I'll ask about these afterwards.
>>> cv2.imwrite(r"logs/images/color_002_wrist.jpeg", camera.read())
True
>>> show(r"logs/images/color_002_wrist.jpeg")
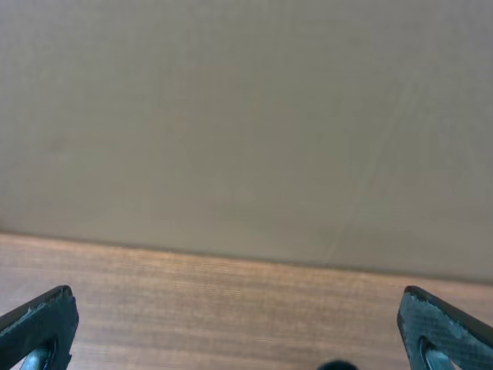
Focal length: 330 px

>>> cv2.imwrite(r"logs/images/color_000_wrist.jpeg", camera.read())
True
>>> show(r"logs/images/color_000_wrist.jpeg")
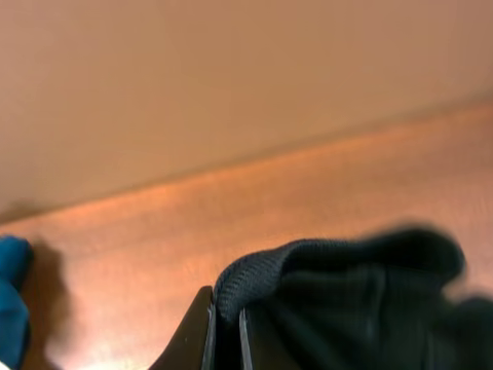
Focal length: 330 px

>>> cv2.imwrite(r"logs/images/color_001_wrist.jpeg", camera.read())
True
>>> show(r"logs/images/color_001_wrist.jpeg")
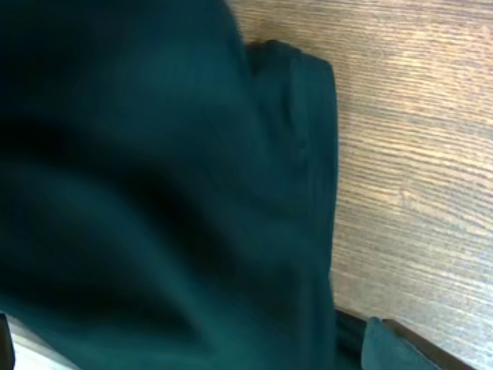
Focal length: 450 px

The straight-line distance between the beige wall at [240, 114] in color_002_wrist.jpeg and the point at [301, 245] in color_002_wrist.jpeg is 14.7 cm.
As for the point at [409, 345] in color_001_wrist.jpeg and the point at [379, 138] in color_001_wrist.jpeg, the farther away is the point at [379, 138] in color_001_wrist.jpeg.
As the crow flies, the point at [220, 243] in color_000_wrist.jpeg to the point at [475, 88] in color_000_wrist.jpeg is 42.3 cm.
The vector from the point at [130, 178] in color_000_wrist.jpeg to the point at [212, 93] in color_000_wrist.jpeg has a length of 18.3 cm.
